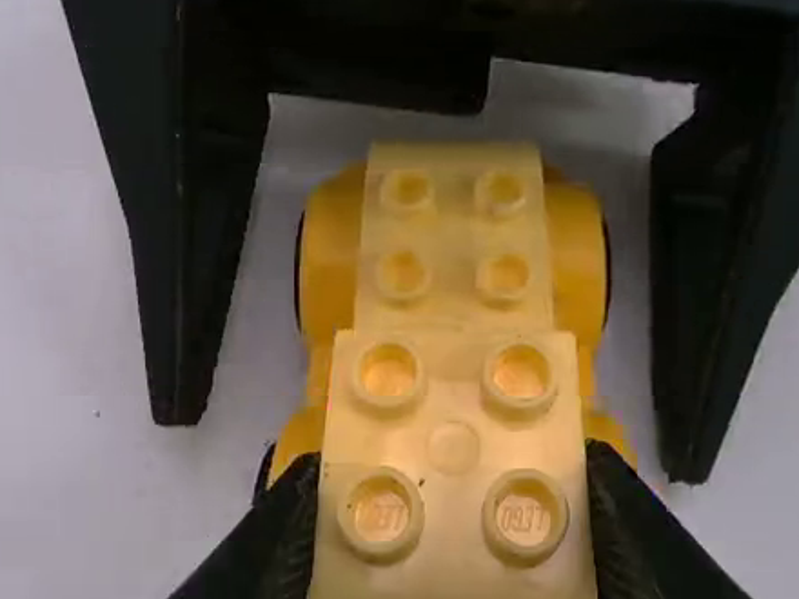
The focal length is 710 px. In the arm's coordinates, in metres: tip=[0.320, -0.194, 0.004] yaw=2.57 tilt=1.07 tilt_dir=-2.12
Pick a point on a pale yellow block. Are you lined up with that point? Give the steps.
Pale yellow block: pixel (453, 449)
Going straight down, the gripper lands at: (453, 485)
Gap right in the image ≈ 0.000 m
Gap up in the image ≈ 0.001 m
Image right, in the arm's axes = (cos(yaw), sin(yaw)) = (cos(2.57), sin(2.57)) = (-0.841, 0.541)
Image up, in the arm's axes = (-sin(yaw), cos(yaw)) = (-0.541, -0.841)
Move = gap right * image right + gap up * image up = 0.000 * (-0.841, 0.541) + 0.001 * (-0.541, -0.841) = (-0.001, -0.001) m
New position = tip + move = (0.320, -0.194) + (-0.001, -0.001) = (0.319, -0.195) m
Length of the move = sqrt((-0.001)^2 + (-0.001)^2) = 0.001 m
Lined up (within 0.02 m)? 0.001 < 0.02, so yes
